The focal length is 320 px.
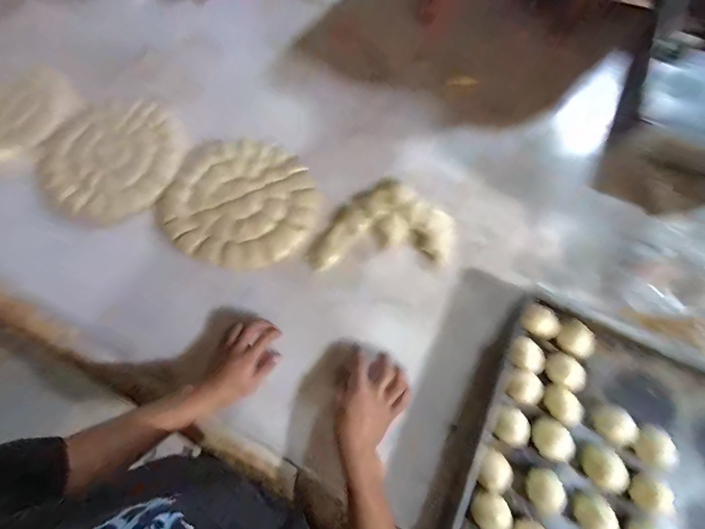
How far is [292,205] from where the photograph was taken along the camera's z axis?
1.882ft

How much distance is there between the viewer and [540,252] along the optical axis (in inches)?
21.58

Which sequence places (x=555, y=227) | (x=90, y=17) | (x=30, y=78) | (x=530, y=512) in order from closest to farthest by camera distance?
(x=530, y=512) < (x=555, y=227) < (x=30, y=78) < (x=90, y=17)

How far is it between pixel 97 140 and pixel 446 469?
862 mm

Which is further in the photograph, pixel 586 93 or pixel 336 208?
pixel 586 93

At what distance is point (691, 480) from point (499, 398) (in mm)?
282

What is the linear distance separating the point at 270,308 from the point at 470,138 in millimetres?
464

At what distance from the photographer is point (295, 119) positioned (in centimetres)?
95.1

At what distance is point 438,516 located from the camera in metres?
0.425

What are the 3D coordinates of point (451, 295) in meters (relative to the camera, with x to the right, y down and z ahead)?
(0.165, 0.052, 0.526)

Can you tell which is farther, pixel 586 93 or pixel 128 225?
pixel 586 93

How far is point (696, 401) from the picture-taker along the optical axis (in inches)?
17.83

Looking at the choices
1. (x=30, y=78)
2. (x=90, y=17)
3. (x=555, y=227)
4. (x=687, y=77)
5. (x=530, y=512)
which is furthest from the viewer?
(x=90, y=17)

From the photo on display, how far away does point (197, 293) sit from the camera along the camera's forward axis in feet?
1.833

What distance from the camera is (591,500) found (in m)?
0.413

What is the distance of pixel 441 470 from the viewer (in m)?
0.452

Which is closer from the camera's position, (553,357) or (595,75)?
(553,357)

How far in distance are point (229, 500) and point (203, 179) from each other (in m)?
0.511

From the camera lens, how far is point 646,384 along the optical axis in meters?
0.488

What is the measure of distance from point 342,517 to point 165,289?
45.2 centimetres

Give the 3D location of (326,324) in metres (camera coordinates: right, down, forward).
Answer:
(-0.047, 0.108, 0.568)

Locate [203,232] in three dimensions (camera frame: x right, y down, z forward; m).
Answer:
(-0.262, -0.057, 0.558)

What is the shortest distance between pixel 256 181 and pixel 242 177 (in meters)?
0.026
